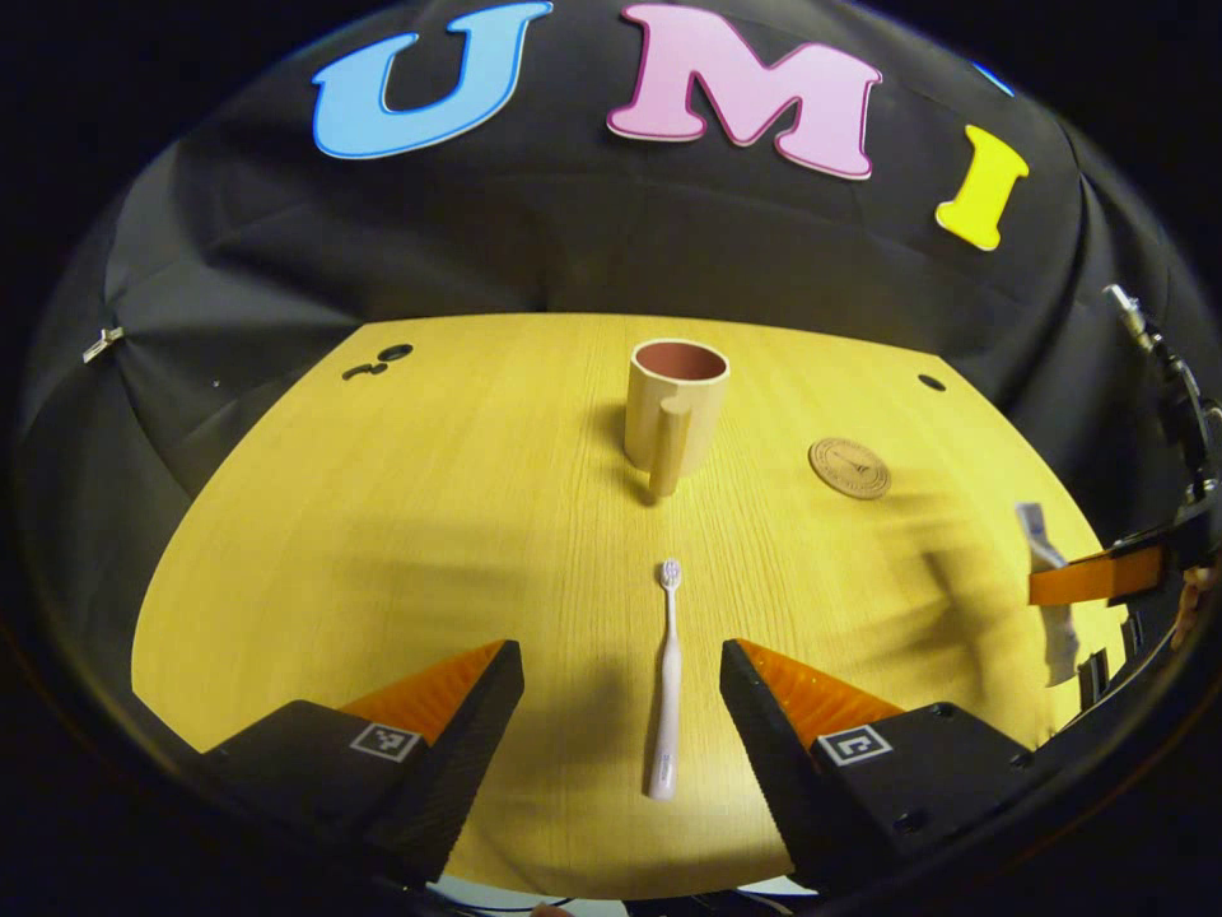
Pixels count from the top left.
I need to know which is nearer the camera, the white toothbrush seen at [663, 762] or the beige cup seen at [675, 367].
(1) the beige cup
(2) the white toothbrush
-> 2
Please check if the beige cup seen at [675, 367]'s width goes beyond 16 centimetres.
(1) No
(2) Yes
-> 1
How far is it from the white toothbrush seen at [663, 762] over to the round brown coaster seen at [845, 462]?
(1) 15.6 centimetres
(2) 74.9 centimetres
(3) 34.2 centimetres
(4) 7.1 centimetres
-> 3
